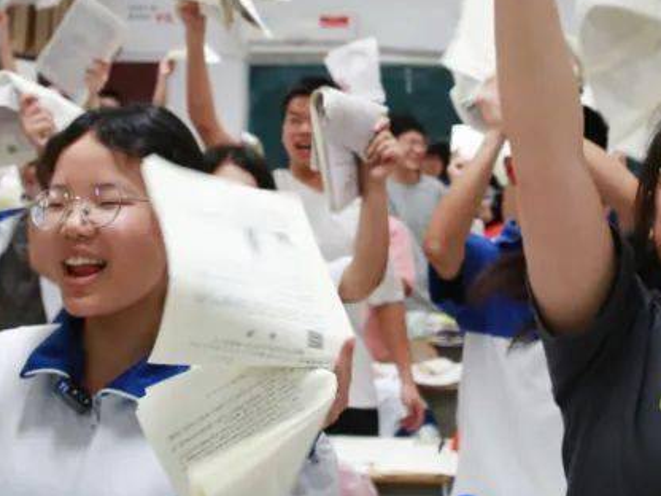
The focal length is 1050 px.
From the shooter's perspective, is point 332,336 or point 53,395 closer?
point 332,336

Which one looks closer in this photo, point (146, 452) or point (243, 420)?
point (243, 420)

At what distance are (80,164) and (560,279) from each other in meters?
0.60

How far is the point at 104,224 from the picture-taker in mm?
1282

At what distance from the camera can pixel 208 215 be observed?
98 centimetres

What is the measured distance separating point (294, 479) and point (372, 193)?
3.31 ft

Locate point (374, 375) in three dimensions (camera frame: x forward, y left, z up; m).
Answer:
(3.45, -0.15, -0.40)

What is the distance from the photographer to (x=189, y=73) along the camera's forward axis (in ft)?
9.91

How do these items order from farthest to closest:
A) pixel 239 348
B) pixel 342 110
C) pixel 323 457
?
pixel 342 110
pixel 323 457
pixel 239 348

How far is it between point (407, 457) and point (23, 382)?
71.2 inches

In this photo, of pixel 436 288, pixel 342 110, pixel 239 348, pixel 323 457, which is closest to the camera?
pixel 239 348

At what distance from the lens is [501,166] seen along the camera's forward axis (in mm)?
2389

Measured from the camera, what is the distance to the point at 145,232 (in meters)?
1.29

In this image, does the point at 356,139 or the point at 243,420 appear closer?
the point at 243,420

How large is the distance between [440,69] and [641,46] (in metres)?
7.56

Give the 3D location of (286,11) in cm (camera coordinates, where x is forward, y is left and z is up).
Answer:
(900, 37, 202)

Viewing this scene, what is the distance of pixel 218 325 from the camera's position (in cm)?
90

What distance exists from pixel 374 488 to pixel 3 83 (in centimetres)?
132

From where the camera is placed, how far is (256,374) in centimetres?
99

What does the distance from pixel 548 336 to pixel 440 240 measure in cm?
112

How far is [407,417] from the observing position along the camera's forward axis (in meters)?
3.33

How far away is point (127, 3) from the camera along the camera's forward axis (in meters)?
9.23

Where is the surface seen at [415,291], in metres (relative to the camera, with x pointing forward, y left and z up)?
(4.70, -0.38, -0.19)
